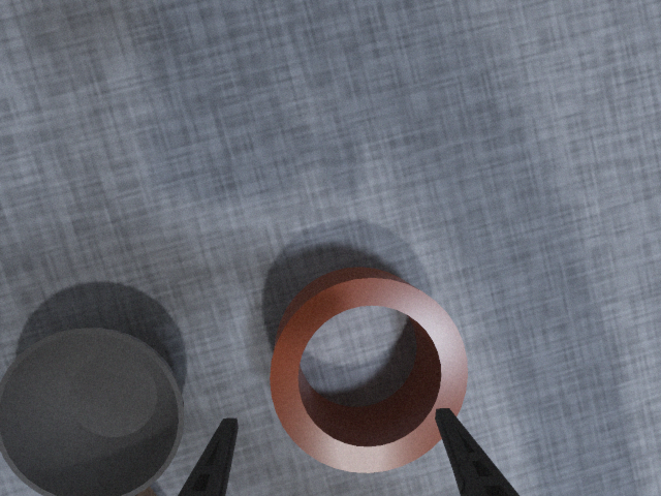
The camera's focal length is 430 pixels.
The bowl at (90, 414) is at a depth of 10.2 inches.
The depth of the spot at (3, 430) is 9.0 inches.
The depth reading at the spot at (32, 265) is 10.0 inches.
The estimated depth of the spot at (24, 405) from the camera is 9.5 inches.
